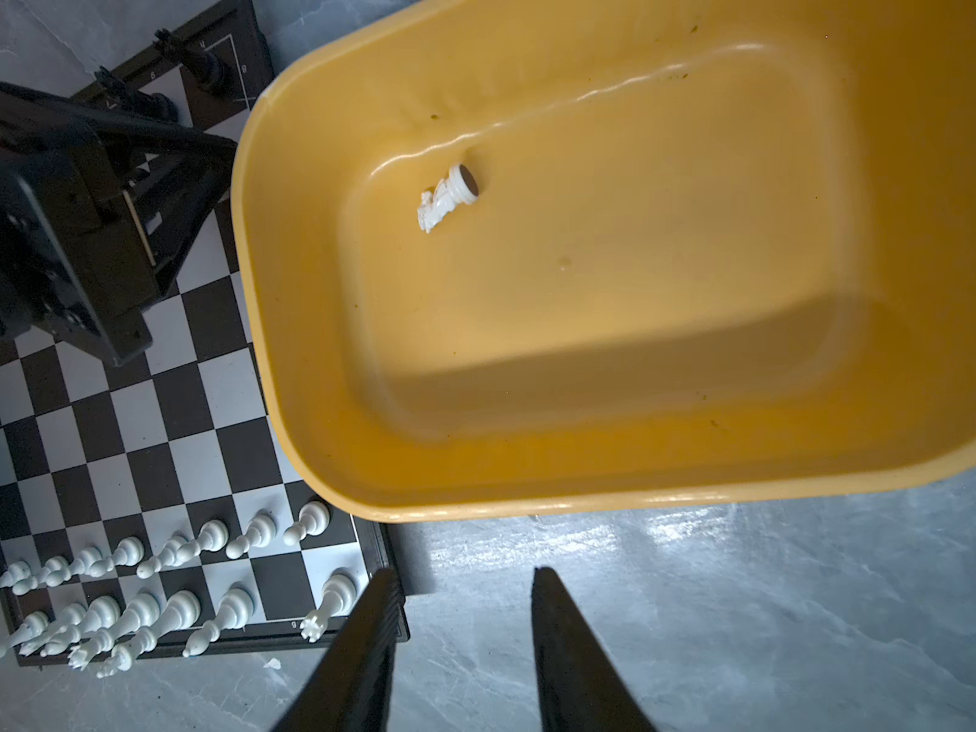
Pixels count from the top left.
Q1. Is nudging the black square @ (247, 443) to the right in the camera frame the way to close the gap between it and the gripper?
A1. Yes

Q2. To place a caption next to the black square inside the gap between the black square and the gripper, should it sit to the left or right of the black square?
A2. Right

